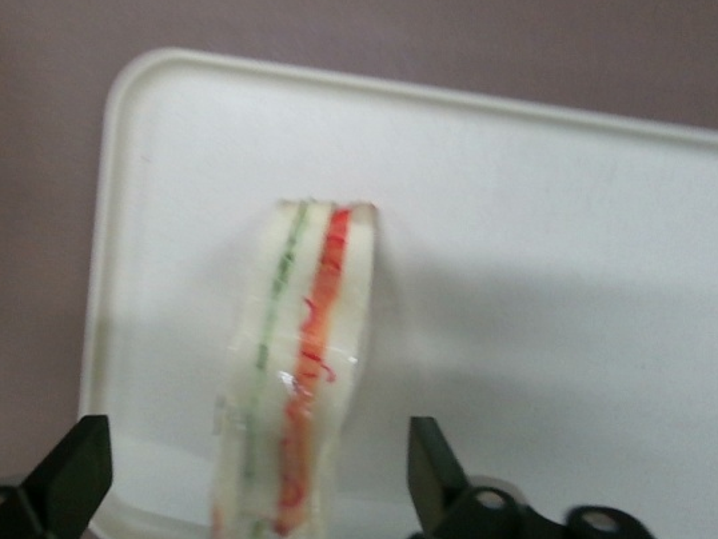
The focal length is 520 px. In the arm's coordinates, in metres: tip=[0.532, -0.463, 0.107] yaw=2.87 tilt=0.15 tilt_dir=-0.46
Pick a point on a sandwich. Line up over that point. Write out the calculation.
Sandwich: pixel (296, 372)
Going straight down, the gripper lands at: (282, 387)
Error right in the picture ~ 0.006 m
Error up in the picture ~ 0.006 m
Picture right, in the arm's axes = (cos(yaw), sin(yaw)) = (cos(2.87), sin(2.87)) = (-0.963, 0.268)
Picture up, in the arm's axes = (-sin(yaw), cos(yaw)) = (-0.268, -0.963)
Move = error right * picture right + error up * picture up = 0.006 * (-0.963, 0.268) + 0.006 * (-0.268, -0.963) = (-0.007, -0.004) m
New position = tip + move = (0.532, -0.463) + (-0.007, -0.004) = (0.525, -0.467) m
Distance to move = sqrt((-0.007)**2 + (-0.004)**2) = 0.008 m
Already lined up (within 0.02 m)? 0.008 < 0.02, so yes
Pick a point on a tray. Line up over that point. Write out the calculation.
Tray: pixel (513, 267)
Going straight down, the gripper lands at: (282, 387)
Error right in the picture ~ 0.097 m
Error up in the picture ~ 0.035 m
Picture right, in the arm's axes = (cos(yaw), sin(yaw)) = (cos(2.87), sin(2.87)) = (-0.963, 0.268)
Picture up, in the arm's axes = (-sin(yaw), cos(yaw)) = (-0.268, -0.963)
Move = error right * picture right + error up * picture up = 0.097 * (-0.963, 0.268) + 0.035 * (-0.268, -0.963) = (-0.103, -0.008) m
New position = tip + move = (0.532, -0.463) + (-0.103, -0.008) = (0.429, -0.471) m
Distance to move = sqrt((-0.103)**2 + (-0.008)**2) = 0.103 m
Already lined up (within 0.02 m)? 0.103 >= 0.02, so no
